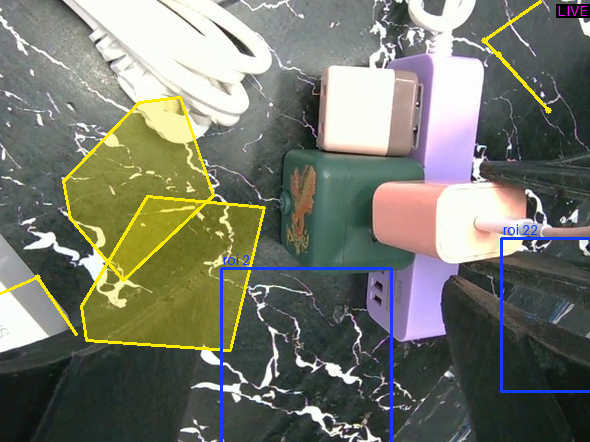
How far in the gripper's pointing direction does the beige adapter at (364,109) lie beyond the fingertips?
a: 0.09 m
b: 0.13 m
a
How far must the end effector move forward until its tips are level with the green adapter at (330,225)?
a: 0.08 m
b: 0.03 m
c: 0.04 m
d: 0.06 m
c
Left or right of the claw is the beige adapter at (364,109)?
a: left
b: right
b
